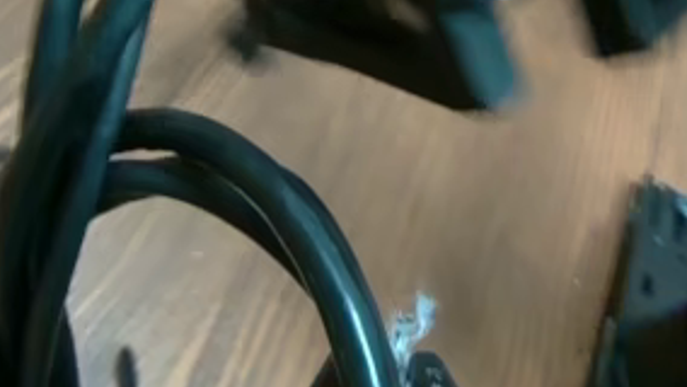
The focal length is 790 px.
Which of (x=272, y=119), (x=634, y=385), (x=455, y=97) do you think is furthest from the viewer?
(x=272, y=119)

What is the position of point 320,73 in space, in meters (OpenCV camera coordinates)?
(-0.014, -0.076, 0.496)

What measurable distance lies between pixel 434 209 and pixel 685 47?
330mm

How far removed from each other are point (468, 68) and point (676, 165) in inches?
18.98

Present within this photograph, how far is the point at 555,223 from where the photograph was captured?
50.9 cm

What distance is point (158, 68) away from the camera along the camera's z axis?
45.6 cm

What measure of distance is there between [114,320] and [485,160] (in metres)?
0.25

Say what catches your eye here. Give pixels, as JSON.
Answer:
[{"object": "cables", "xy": [83, 156]}]

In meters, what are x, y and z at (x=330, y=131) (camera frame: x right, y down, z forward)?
(-0.007, -0.038, 0.479)

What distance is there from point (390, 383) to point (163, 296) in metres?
0.33

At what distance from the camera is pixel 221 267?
415 millimetres

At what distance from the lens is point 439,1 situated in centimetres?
15.2

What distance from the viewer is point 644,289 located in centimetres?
48.0

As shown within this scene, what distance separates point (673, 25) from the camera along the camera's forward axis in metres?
0.16

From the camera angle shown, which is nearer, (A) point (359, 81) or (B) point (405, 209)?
(B) point (405, 209)

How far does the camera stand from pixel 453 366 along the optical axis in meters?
0.43

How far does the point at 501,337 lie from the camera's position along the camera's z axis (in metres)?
0.46

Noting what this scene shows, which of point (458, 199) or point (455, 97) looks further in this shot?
point (458, 199)
